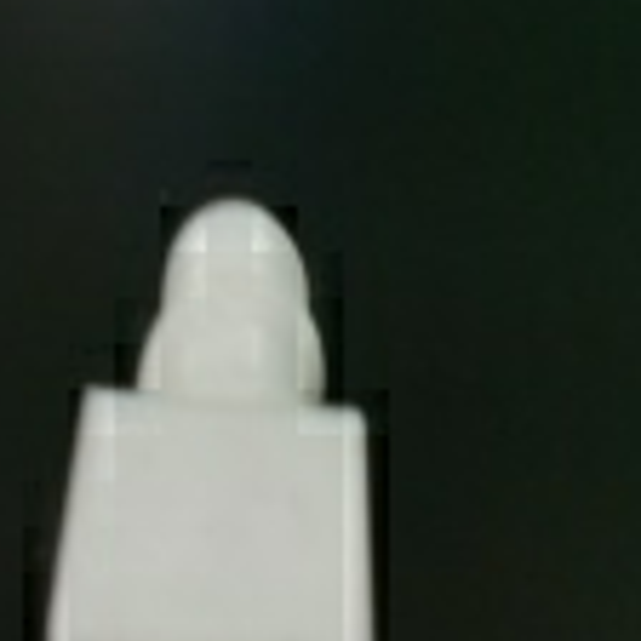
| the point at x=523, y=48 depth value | 185 millimeters |
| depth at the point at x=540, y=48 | 186 millimeters |
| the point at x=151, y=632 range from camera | 84 millimeters |
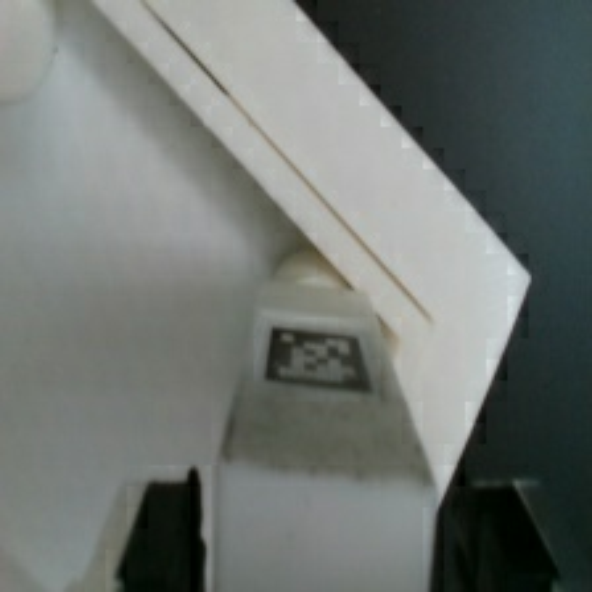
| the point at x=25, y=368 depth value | 148 millimeters |
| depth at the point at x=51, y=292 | 144 millimeters |
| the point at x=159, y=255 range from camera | 143 millimeters |
